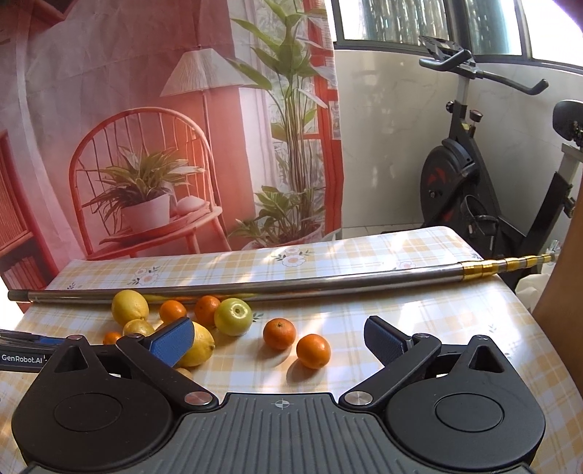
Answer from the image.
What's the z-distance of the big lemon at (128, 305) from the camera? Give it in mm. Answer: It's 329 mm away.
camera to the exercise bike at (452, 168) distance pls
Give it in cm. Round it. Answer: I'd say 92 cm.
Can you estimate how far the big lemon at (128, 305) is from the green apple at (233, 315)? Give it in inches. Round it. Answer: 6 in or so.
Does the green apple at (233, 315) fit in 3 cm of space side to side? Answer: no
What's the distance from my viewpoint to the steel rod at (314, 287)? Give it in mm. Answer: That's 358 mm.
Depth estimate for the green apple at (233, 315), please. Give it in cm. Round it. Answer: Depth: 31 cm.
